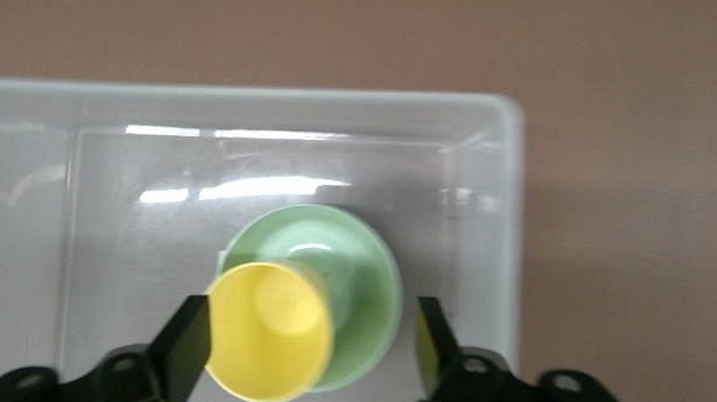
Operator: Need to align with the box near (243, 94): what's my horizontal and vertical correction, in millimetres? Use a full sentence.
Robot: The lateral and vertical move bringing the gripper in line with the box is 45 mm to the left and 90 mm up.
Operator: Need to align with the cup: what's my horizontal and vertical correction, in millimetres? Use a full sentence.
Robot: The lateral and vertical move bringing the gripper in line with the cup is 39 mm to the left and 78 mm down.
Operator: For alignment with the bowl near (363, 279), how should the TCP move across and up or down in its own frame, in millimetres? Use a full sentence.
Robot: In gripper coordinates, pointing the fingers straight at the bowl near (363, 279) calls for a shift of 27 mm to the right and 42 mm down.
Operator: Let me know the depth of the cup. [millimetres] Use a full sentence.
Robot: From the lens, the cup is about 313 mm away.
